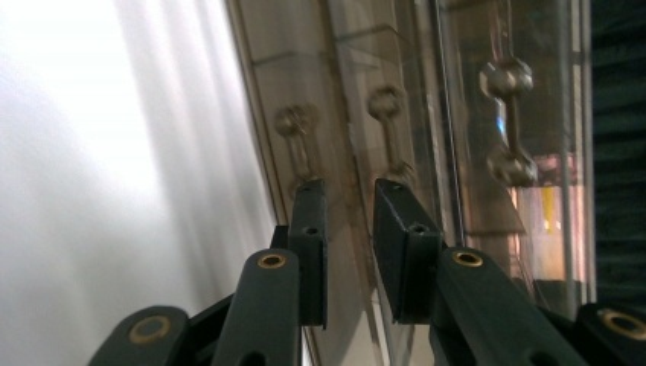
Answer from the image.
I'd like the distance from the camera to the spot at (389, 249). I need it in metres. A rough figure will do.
approx. 0.08 m

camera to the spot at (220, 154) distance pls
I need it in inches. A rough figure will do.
approx. 4 in

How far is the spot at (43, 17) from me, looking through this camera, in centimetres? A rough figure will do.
approx. 7 cm

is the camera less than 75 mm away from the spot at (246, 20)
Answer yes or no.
no

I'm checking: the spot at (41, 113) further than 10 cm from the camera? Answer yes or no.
no

